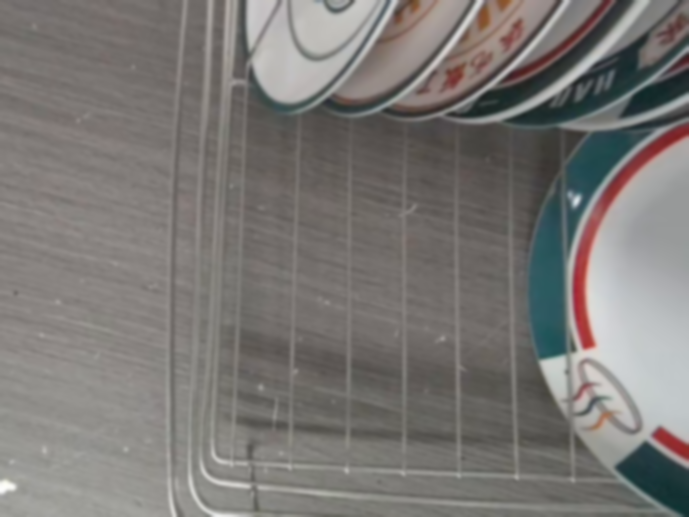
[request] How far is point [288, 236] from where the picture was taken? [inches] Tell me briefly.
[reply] Approximately 13.4 in.
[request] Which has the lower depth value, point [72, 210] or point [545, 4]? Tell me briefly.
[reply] Should be point [545, 4].
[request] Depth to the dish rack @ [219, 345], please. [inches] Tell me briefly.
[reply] The dish rack @ [219, 345] sits about 12.7 in away.
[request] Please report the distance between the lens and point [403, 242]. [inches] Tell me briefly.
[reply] It's 14.0 in away.
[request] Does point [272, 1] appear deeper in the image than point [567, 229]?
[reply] Nope.
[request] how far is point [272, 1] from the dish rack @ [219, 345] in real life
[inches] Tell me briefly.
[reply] Estimated: 7.0 in.
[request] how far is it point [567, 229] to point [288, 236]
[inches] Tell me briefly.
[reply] approx 6.1 in
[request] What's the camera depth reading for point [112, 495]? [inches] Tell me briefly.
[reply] 11.9 in, roughly.
